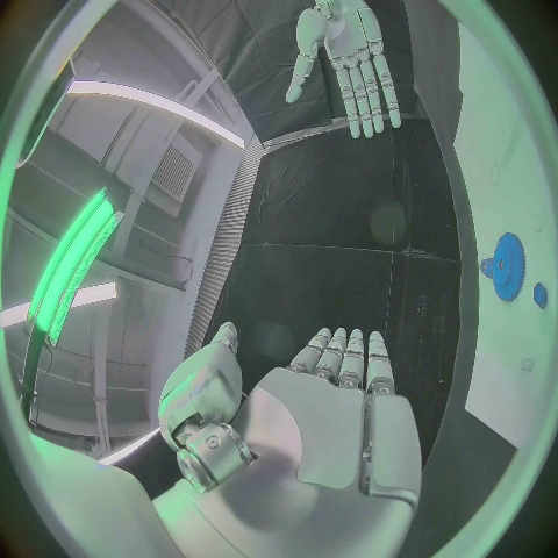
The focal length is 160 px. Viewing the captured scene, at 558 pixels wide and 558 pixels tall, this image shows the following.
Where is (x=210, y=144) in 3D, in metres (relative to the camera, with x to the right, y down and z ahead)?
(-0.835, -1.291, 1.499)

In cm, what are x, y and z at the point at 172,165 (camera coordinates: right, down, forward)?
(-108.3, -91.7, 119.0)

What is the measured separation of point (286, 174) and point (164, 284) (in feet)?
4.486

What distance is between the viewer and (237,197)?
4.125 feet

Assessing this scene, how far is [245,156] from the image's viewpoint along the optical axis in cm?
136.2

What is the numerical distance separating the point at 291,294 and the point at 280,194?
55.7 centimetres

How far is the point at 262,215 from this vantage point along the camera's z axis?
3.460 ft

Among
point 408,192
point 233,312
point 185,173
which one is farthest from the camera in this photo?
point 185,173

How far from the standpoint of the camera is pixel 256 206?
1108 mm

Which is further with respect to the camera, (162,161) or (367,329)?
(162,161)

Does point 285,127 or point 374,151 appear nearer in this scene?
point 374,151

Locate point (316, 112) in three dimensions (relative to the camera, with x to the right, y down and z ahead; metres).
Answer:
(0.254, -0.972, 0.874)

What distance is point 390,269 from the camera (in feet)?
2.062

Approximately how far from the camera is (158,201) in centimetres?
117.1

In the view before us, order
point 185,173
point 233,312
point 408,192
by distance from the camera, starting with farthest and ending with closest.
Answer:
point 185,173 → point 233,312 → point 408,192

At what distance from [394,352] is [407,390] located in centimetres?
14.7

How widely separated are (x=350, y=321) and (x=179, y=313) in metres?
1.553

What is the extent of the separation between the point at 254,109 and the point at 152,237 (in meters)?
1.275

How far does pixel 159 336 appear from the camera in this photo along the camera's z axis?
129.4 cm

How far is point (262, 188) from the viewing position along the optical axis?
1.115 metres

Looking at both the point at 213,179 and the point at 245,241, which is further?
the point at 213,179

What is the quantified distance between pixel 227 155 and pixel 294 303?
167.7cm

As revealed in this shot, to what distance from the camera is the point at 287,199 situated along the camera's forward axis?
97.3 centimetres
